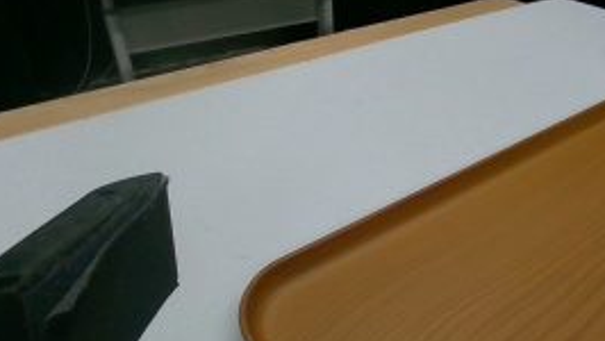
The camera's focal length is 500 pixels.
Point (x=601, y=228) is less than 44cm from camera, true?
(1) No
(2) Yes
(2)

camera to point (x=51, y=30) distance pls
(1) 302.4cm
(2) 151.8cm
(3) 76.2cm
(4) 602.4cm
(2)

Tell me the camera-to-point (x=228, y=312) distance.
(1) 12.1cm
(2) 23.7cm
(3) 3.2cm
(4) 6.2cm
(2)

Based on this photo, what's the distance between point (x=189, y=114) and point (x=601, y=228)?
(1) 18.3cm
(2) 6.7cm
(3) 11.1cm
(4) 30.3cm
(4)

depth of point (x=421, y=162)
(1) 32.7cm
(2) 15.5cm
(1)

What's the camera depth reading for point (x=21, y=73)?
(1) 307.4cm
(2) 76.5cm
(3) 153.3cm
(3)

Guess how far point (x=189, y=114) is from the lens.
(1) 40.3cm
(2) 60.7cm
(1)

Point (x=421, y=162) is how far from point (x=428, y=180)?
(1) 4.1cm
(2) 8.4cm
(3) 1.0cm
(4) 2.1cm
(4)

